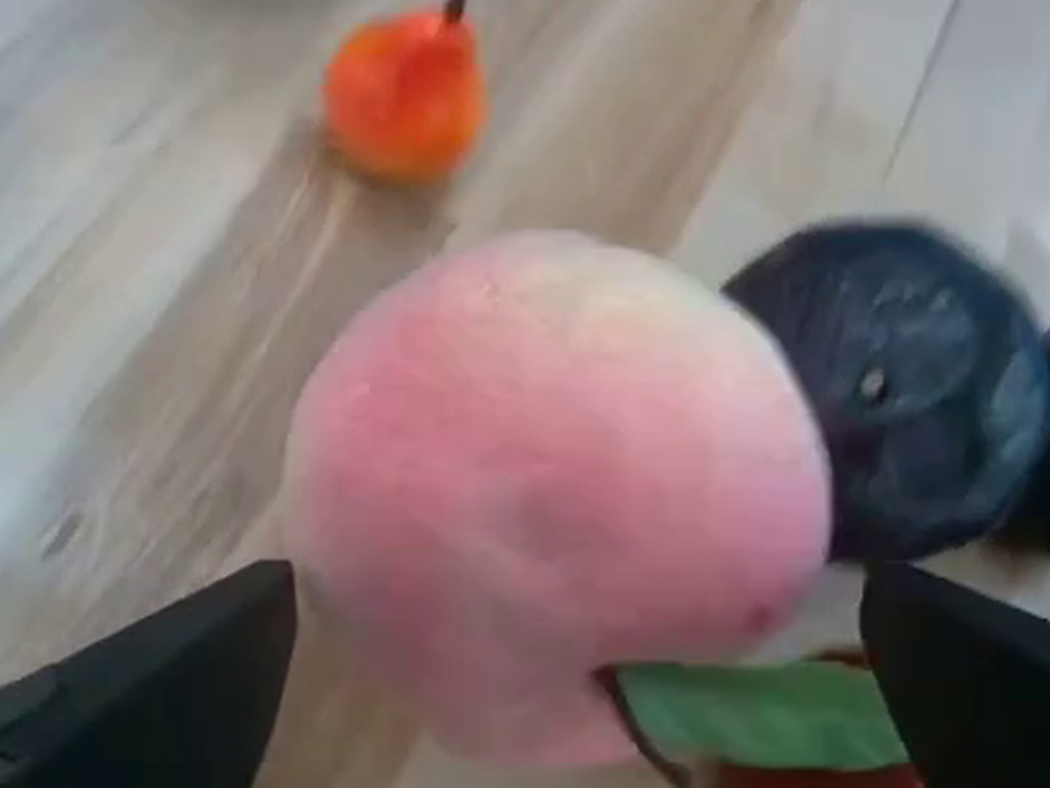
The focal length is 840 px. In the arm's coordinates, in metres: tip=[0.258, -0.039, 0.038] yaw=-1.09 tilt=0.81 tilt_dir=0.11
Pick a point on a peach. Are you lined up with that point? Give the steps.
Peach: at (553, 491)
Where the gripper would land if lowered vertically: (595, 597)
Gap right in the image ≈ -0.014 m
Gap up in the image ≈ 0.006 m
Image right, in the arm's axes = (cos(yaw), sin(yaw)) = (cos(-1.09), sin(-1.09)) = (0.462, -0.887)
Image up, in the arm's axes = (-sin(yaw), cos(yaw)) = (0.887, 0.462)
Move = gap right × image right + gap up × image up = -0.014 × (0.462, -0.887) + 0.006 × (0.887, 0.462) = (-0.001, 0.015) m
New position = tip + move = (0.258, -0.039) + (-0.001, 0.015) = (0.257, -0.024) m
Distance to move = √((-0.001)² + 0.015²) = 0.015 m
Lined up (within 0.02 m)? 0.015 < 0.02, so yes
